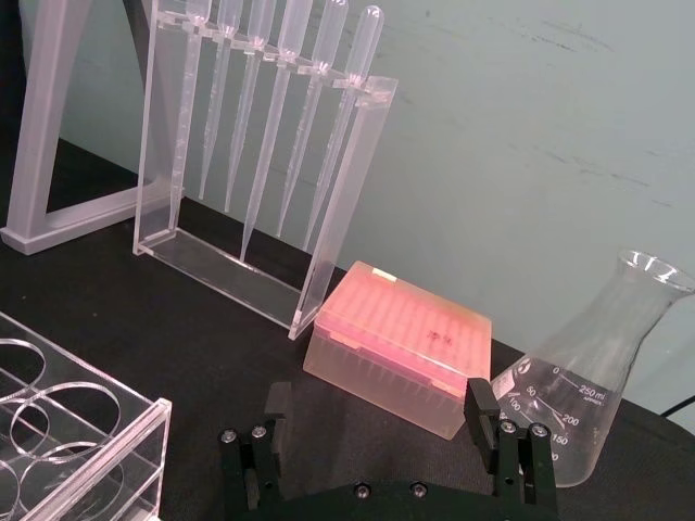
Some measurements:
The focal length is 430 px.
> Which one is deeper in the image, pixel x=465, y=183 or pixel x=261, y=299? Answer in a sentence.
That would be pixel x=465, y=183.
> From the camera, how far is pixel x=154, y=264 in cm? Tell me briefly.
34.6 centimetres from the camera.
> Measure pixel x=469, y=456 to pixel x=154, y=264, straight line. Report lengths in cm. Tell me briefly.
Approximately 27.6 centimetres.
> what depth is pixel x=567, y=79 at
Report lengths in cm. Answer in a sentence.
It's 53.5 centimetres away.
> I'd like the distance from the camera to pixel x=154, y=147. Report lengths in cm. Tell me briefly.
31.2 centimetres from the camera.
